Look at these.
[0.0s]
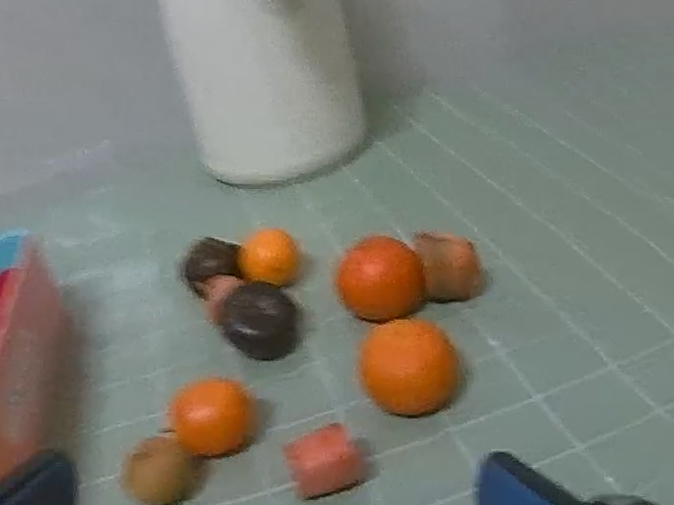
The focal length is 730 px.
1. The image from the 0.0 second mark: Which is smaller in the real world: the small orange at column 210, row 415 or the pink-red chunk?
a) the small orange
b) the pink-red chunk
b
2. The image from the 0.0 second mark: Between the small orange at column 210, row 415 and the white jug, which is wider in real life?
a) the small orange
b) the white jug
b
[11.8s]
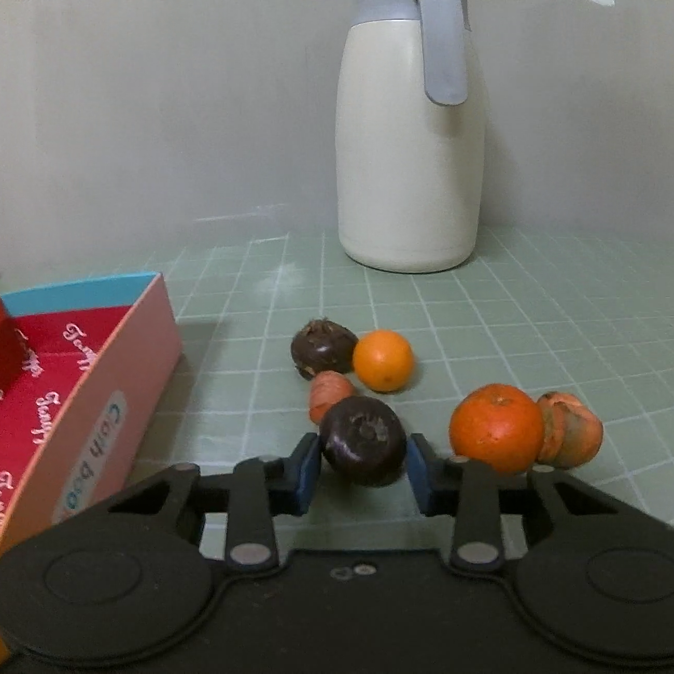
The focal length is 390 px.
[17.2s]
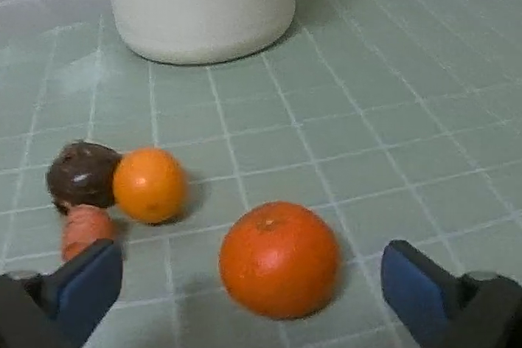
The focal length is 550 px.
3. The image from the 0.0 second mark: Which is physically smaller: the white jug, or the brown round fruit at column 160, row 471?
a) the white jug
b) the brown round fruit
b
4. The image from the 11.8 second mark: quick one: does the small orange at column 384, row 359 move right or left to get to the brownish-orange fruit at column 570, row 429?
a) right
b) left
a
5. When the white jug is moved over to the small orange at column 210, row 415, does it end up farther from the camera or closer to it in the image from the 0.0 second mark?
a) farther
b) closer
b
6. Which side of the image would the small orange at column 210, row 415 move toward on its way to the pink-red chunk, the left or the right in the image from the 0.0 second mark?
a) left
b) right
b
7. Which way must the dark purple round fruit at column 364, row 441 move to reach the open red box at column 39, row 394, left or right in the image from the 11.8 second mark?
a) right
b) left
b
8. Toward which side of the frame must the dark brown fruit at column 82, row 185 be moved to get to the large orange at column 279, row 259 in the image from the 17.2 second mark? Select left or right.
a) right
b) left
a
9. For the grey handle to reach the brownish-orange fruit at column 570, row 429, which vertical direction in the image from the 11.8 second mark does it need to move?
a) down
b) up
a
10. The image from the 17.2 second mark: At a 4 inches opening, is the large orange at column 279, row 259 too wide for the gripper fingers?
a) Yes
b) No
b
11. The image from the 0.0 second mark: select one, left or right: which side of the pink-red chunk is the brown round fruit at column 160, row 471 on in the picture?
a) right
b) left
b
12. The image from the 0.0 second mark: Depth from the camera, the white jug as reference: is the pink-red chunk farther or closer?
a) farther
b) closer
b
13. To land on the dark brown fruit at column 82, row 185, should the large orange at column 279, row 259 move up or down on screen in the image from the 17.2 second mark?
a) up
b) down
a
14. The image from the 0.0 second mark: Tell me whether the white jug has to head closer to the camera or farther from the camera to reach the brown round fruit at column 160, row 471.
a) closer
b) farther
a
